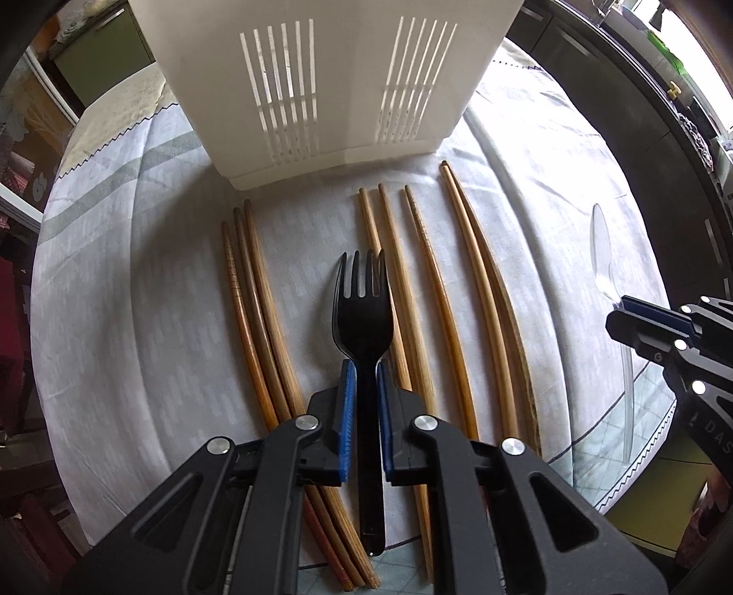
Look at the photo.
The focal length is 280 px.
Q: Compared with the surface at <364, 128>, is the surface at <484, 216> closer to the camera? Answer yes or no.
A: no
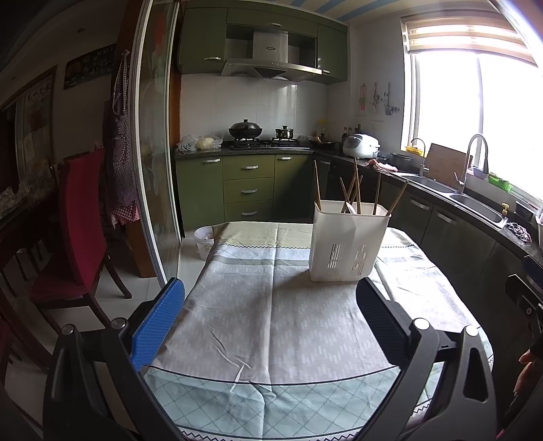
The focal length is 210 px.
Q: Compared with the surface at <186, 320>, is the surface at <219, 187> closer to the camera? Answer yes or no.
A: no
